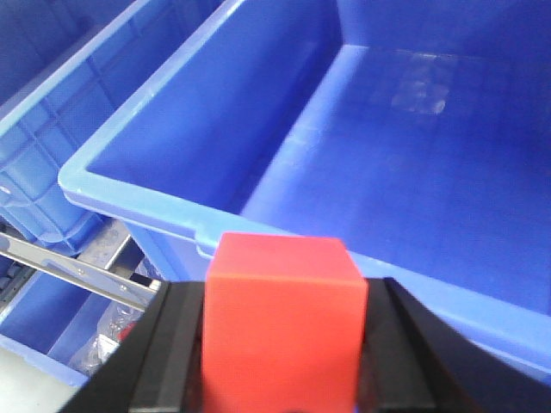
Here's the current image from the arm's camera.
<question>Estimate how far from the lens the spot at <473, 345> is. Report lengths in cm.</question>
<answer>7.9 cm</answer>
<question>Estimate how far from the lens the spot at <334, 245> is. Report lengths in cm.</question>
<answer>11.4 cm</answer>
<question>Estimate how far from the lens the spot at <318, 198> is. Report lengths in cm.</question>
<answer>45.1 cm</answer>
<question>Estimate how far from the lens the spot at <511, 174> is. Report lengths in cm.</question>
<answer>43.5 cm</answer>
<question>Estimate how far from the lens the spot at <175, 117> is. Report lengths in cm.</question>
<answer>35.2 cm</answer>
<question>Estimate how far from the lens the spot at <515, 157> is. Report lengths in cm.</question>
<answer>44.9 cm</answer>
<question>What distance separates the spot at <145, 399> from the camera, in cm?</question>
<answer>7.0 cm</answer>
<question>what is distance between the spot at <515, 157> and the spot at <473, 345>
Report lengths in cm.</question>
<answer>43.2 cm</answer>
